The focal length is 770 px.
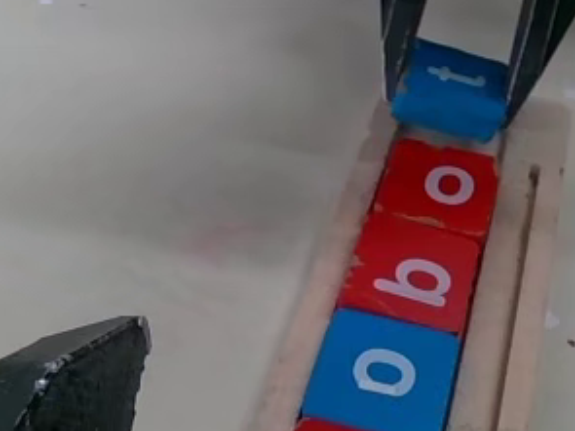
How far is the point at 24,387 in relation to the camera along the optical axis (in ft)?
0.23

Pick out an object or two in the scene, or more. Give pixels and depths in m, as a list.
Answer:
- wooden tray (529,328): 0.173 m

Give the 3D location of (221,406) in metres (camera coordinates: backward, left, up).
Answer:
(-0.159, 0.014, -0.040)

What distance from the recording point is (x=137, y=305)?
17.6 cm

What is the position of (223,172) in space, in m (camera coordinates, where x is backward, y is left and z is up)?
(-0.206, 0.017, 0.011)

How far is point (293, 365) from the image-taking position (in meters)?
0.17

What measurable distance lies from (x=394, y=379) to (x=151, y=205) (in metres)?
0.08

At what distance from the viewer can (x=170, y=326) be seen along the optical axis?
17.2 centimetres

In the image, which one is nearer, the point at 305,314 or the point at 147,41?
the point at 305,314

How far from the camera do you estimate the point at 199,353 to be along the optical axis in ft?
0.55

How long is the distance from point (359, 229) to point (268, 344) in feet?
0.13

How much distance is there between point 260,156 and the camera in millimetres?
211

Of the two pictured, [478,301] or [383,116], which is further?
[383,116]

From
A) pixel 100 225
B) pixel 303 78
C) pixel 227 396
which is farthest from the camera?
pixel 303 78

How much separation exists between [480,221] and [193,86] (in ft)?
0.31

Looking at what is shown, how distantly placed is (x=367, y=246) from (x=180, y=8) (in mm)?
115

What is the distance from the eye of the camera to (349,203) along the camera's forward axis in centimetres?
19.8

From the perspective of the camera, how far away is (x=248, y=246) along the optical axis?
0.19 meters
